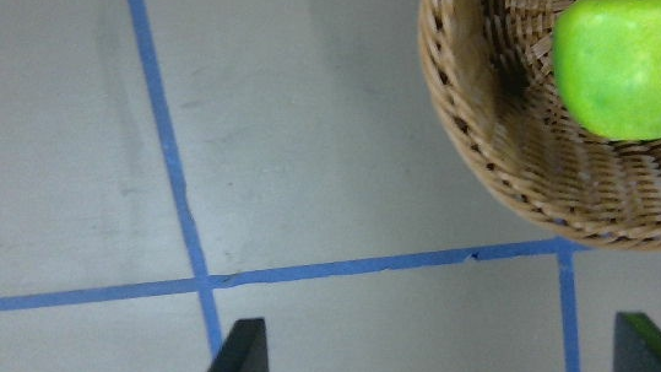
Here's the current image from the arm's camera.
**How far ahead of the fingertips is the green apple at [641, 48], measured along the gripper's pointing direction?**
Approximately 9.7 cm.

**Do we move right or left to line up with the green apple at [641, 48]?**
Right.

